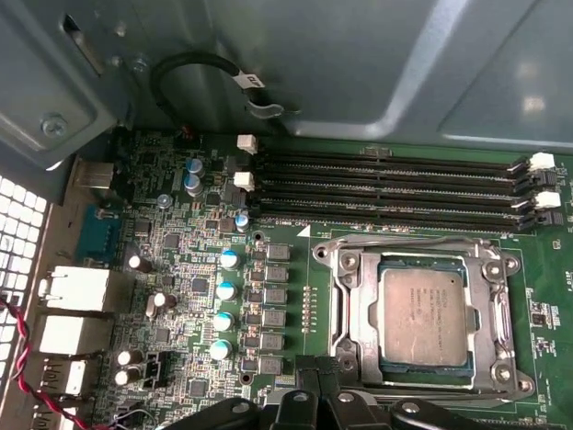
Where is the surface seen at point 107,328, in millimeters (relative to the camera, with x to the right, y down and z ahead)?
(-81, 51, 163)

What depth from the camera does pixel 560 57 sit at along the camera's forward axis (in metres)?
0.13

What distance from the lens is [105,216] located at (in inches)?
7.15

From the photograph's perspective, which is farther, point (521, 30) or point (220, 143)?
point (220, 143)

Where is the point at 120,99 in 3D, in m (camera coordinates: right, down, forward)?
(-0.068, -0.047, 0.148)

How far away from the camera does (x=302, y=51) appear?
145 mm

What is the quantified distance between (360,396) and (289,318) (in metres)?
0.07

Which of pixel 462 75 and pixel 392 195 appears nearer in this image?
pixel 462 75

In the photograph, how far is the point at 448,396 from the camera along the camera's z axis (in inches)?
6.21

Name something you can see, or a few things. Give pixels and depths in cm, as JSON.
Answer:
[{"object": "thin metal rod", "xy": [408, 238], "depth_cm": 18.1}, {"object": "green motherboard", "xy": [178, 296], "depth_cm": 17.5}, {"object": "cpu cover", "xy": [419, 253], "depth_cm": 17.8}]

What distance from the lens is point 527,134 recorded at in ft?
0.61

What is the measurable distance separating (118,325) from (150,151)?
0.09 m

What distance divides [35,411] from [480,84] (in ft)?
0.74

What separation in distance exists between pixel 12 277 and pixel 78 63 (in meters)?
0.08

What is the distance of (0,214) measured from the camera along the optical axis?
12.5 centimetres

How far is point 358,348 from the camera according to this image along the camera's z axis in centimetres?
16.3

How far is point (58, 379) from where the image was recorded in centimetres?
15.0

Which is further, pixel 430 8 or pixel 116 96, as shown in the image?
pixel 116 96
